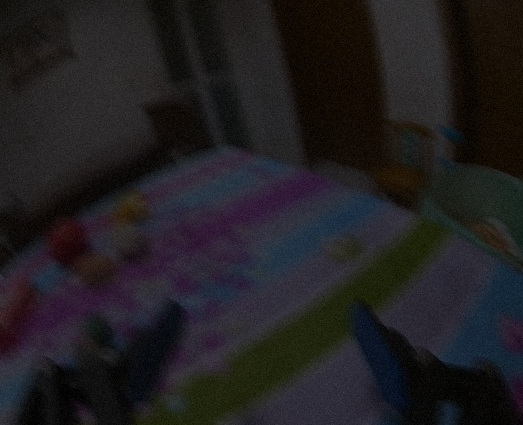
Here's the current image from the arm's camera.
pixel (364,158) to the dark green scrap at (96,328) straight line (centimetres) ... 205.2
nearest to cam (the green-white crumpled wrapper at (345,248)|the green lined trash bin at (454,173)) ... green-white crumpled wrapper
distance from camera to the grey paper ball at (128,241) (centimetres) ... 30.3
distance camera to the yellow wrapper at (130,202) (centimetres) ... 38.4
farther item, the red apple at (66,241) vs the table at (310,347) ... red apple
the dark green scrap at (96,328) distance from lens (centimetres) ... 18.5
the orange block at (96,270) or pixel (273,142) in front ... orange block at (96,270)
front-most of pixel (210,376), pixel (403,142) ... pixel (210,376)
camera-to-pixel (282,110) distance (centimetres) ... 221.0
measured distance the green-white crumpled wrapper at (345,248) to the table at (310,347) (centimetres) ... 11.0
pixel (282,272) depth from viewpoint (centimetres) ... 23.2
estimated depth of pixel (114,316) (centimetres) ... 22.4
